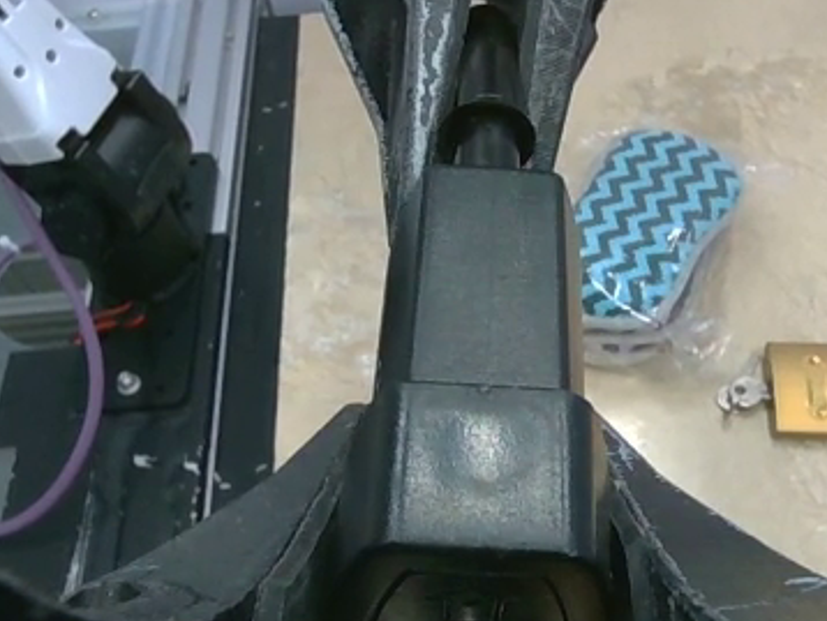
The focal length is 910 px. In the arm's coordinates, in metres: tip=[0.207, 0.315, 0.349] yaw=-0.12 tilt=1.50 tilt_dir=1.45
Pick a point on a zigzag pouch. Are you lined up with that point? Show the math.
Zigzag pouch: at (659, 220)
Spot straight below the gripper: (471, 423)
Error right in the image: about 0.090 m
Error up in the image: about 0.276 m
Image right, in the arm's axes = (cos(yaw), sin(yaw)) = (cos(-0.12), sin(-0.12)) = (0.993, -0.120)
Image up, in the arm's axes = (-sin(yaw), cos(yaw)) = (0.120, 0.993)
Move = error right * image right + error up * image up = 0.090 * (0.993, -0.120) + 0.276 * (0.120, 0.993) = (0.122, 0.263) m
Target = tip + move = (0.207, 0.315) + (0.122, 0.263) = (0.329, 0.578) m
Distance to move = sqrt(0.122^2 + 0.263^2) = 0.290 m
Lined up (within 0.02 m)? 0.290 >= 0.02, so no
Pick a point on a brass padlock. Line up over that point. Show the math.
Brass padlock: at (814, 391)
Spot straight below the gripper: (471, 423)
Error right in the image: about 0.170 m
Error up in the image: about 0.187 m
Image right, in the arm's axes = (cos(yaw), sin(yaw)) = (cos(-0.12), sin(-0.12)) = (0.993, -0.120)
Image up, in the arm's axes = (-sin(yaw), cos(yaw)) = (0.120, 0.993)
Move = error right * image right + error up * image up = 0.170 * (0.993, -0.120) + 0.187 * (0.120, 0.993) = (0.191, 0.165) m
Target = tip + move = (0.207, 0.315) + (0.191, 0.165) = (0.398, 0.480) m
Distance to move = sqrt(0.191^2 + 0.165^2) = 0.252 m
Already lined up (within 0.02 m)? 0.252 >= 0.02, so no
